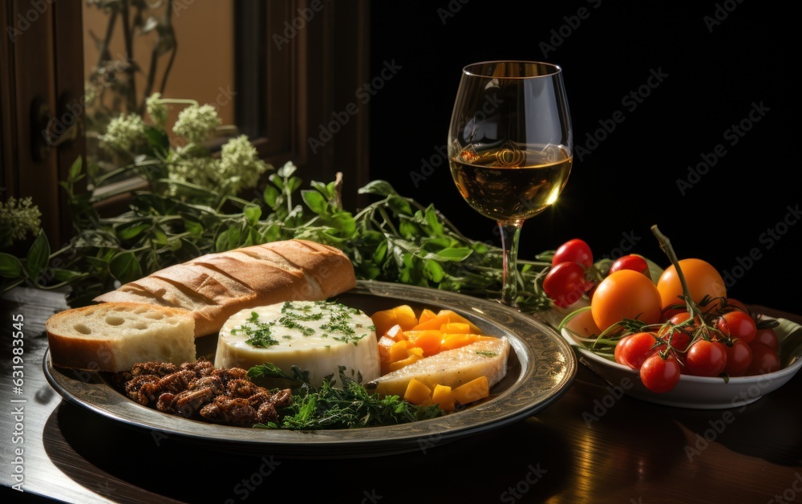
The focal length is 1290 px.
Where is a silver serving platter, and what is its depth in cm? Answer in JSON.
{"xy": [500, 409], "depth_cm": 77.0}
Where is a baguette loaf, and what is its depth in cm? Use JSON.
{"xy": [241, 280], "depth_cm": 95.1}
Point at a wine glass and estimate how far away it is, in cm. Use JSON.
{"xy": [510, 148], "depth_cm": 88.4}
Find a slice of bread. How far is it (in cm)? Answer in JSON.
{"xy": [119, 336], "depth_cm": 83.4}
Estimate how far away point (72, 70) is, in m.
1.182
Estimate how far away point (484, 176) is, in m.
0.896
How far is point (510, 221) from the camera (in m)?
0.924
